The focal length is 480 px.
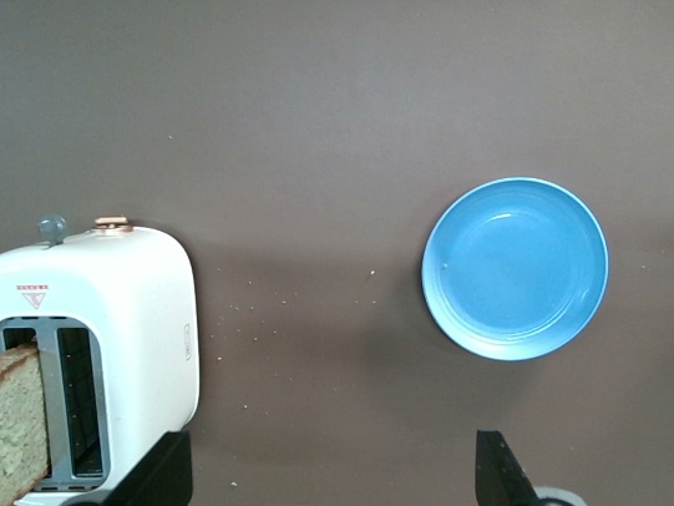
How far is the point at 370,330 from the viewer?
0.544 m

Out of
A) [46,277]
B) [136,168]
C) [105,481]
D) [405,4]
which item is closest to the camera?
[46,277]

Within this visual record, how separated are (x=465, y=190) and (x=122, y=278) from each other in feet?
1.130

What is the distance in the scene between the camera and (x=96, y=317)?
1.252 ft

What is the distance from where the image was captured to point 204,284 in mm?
543

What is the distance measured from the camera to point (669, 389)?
0.541 m

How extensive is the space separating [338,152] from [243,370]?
26.7 centimetres

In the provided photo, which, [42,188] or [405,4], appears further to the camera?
[42,188]

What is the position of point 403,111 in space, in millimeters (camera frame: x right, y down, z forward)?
(70, -149, 507)

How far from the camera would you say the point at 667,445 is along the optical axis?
1.809 ft

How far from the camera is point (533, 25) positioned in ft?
1.601

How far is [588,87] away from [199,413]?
0.562 m

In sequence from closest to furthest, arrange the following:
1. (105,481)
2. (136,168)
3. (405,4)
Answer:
(105,481) < (405,4) < (136,168)

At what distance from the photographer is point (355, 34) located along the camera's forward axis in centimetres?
49.7

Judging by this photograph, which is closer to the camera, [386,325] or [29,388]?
[29,388]

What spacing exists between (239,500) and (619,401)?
46.8 cm

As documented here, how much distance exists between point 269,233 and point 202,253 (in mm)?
77

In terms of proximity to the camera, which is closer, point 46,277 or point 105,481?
point 46,277

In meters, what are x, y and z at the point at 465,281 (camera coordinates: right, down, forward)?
(0.142, 0.031, 0.524)

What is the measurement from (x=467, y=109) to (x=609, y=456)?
444 millimetres

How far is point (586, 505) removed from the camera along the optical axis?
0.566 metres

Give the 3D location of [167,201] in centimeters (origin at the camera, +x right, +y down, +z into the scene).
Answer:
(-18.2, -5.6, 53.1)

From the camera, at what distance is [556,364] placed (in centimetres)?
54.1
